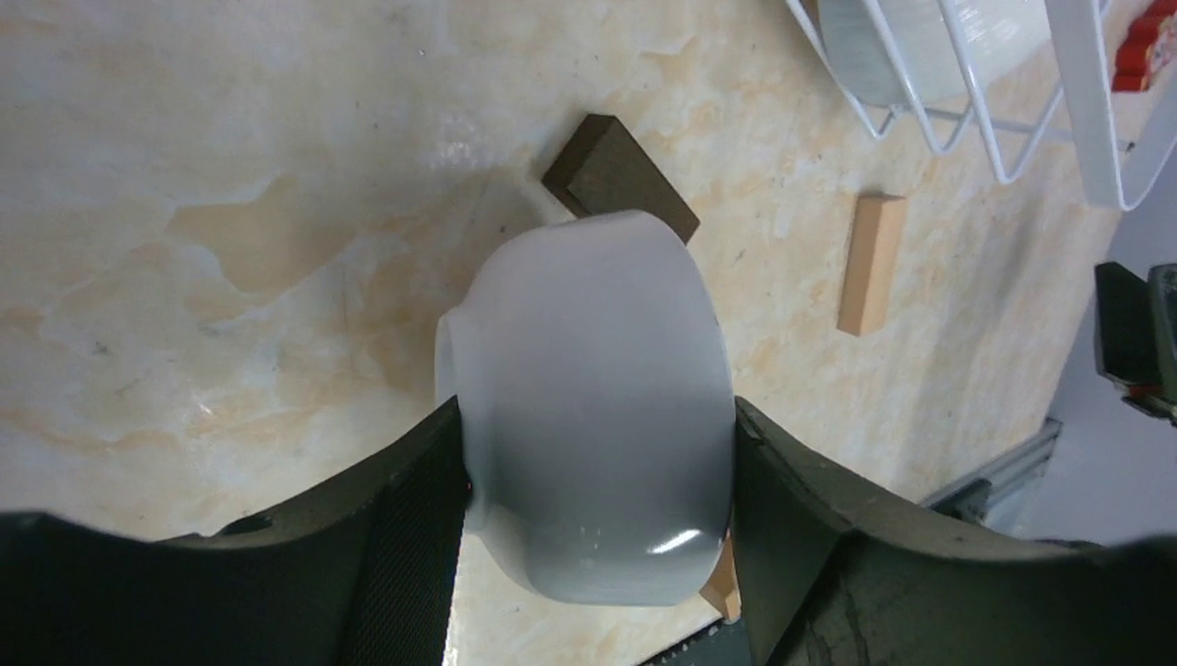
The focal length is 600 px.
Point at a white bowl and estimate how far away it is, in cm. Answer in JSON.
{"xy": [582, 357], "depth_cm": 12.1}
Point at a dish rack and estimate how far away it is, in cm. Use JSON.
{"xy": [1118, 176], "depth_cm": 18.7}
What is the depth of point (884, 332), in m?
0.38
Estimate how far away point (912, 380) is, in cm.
43.1
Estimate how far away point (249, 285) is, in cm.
15.8
